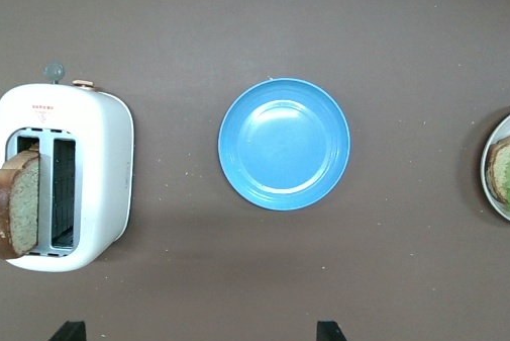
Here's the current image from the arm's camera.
<question>If the robot turns its camera a little to the right, does the toaster move toward the middle of the view?</question>
<answer>no</answer>
<question>Is it false that the toaster sits left of the photo's centre?</question>
<answer>no</answer>
